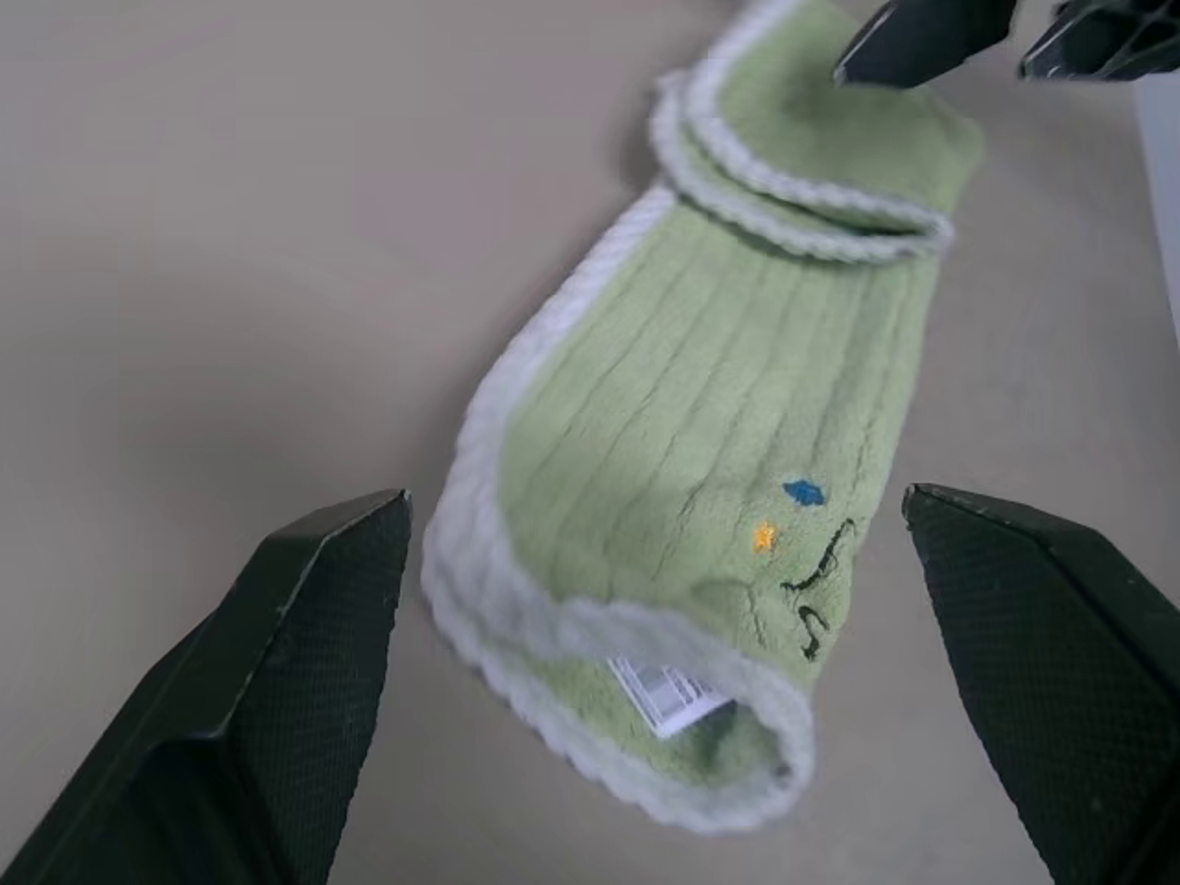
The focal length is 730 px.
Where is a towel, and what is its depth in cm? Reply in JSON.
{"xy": [673, 452], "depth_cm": 18.8}
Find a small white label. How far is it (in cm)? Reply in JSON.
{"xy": [670, 699], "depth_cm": 15.5}
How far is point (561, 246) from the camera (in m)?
0.236
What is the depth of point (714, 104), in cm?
25.4
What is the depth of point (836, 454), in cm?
20.0
